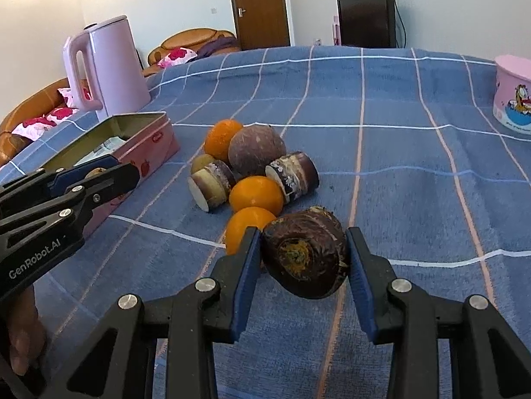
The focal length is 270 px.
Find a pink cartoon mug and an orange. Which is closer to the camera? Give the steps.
Pink cartoon mug: pixel (519, 92), depth ~ 23.7 cm
Orange: pixel (262, 192), depth ~ 17.9 cm
Compare the depths: 17.9 < 23.7
Closer to the camera: orange
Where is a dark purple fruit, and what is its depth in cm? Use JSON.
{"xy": [305, 250], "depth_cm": 10.2}
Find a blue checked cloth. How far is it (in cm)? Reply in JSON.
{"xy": [469, 206], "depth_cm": 17.1}
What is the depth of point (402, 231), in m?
0.165
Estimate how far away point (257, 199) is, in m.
0.175
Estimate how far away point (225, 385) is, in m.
0.093
